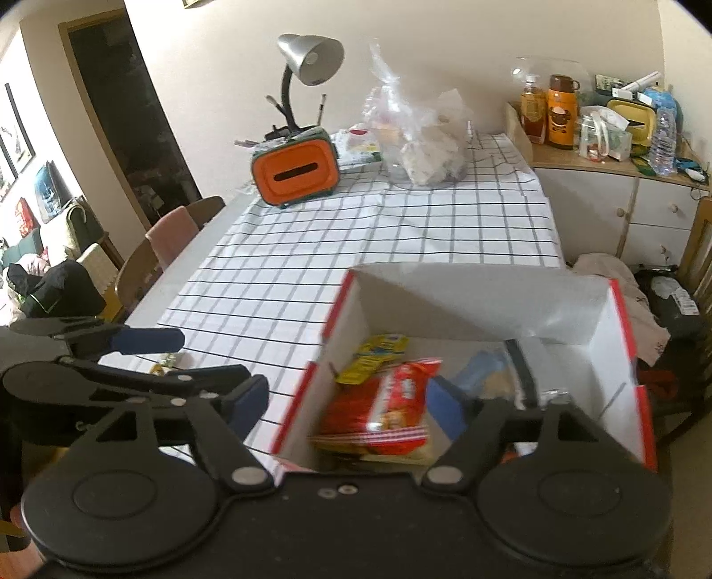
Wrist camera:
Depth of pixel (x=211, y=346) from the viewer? Approximately 18.8 in
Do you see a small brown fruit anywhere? No
